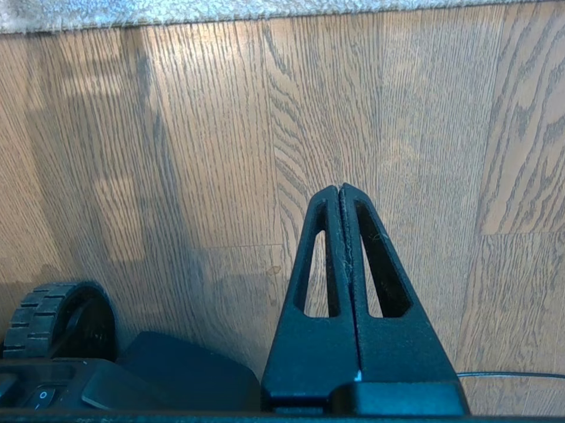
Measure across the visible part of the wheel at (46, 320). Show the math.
Real size ≈ 12.4 cm
Edges: (10, 320), (113, 320)
Apparent size = 113 - 10 = 103 px
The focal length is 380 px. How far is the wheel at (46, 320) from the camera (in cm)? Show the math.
Depth = focal length * real size / apparent size = 380 * 12.4 / 103 = 45.7 cm
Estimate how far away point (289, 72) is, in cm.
40.8
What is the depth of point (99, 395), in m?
0.335
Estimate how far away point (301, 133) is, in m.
0.435
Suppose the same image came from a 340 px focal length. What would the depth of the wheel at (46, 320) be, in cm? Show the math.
Depth = focal length * real size / apparent size = 340 * 12.4 / 103 = 40.9 cm
